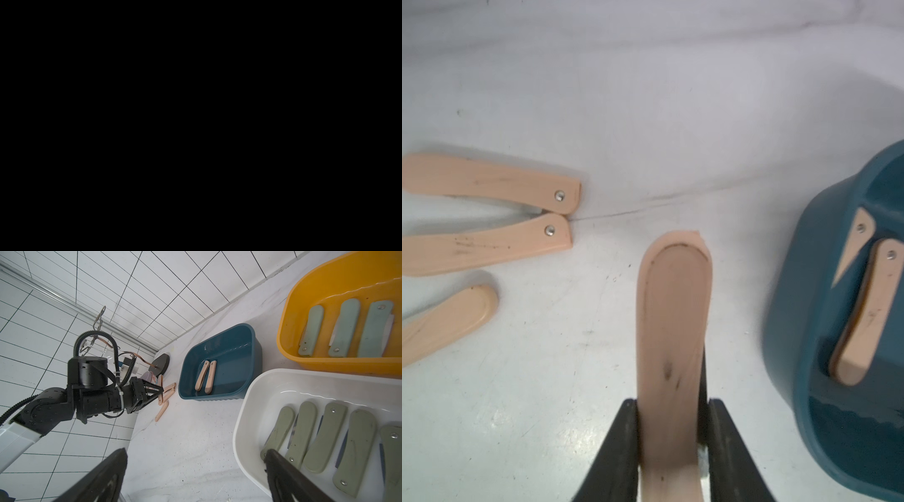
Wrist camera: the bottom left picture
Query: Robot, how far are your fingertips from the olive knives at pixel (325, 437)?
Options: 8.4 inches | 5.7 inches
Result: 8.4 inches
